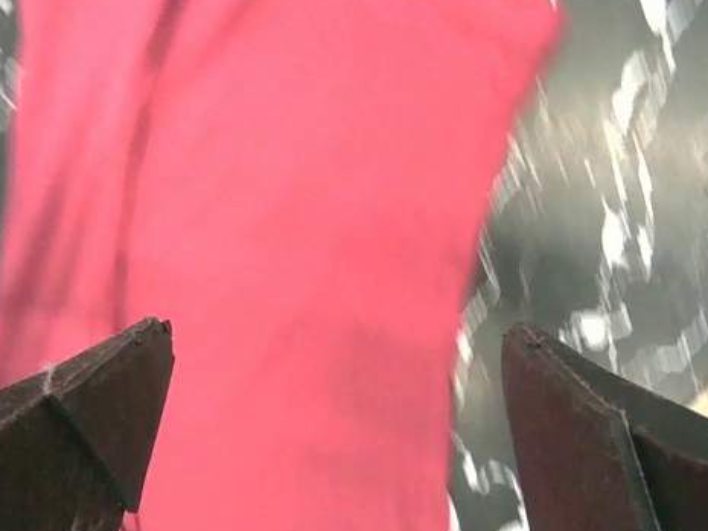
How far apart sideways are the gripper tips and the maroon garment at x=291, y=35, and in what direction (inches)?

The arm's lateral step to align the jaws with the maroon garment at x=291, y=35 is 0.9 in left.

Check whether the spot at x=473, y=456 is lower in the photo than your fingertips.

Yes.

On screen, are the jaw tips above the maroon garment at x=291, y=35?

No.

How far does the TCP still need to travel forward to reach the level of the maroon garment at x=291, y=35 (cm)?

Looking down the gripper's axis, the fingertips are behind the maroon garment at x=291, y=35 by 18.5 cm.

